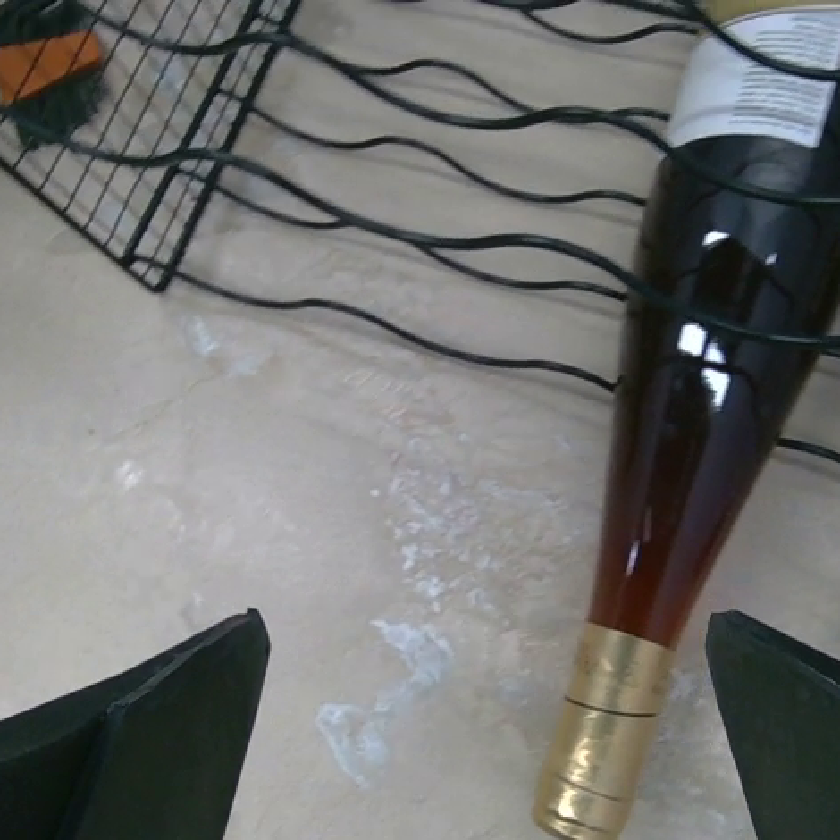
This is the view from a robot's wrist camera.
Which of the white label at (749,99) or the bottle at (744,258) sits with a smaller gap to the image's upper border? the white label
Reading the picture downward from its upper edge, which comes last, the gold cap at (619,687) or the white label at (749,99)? the gold cap
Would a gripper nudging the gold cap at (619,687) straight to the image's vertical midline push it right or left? left
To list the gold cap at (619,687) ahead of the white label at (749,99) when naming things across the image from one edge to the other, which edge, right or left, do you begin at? left
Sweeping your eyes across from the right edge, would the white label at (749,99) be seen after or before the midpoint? before
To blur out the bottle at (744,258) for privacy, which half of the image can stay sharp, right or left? left
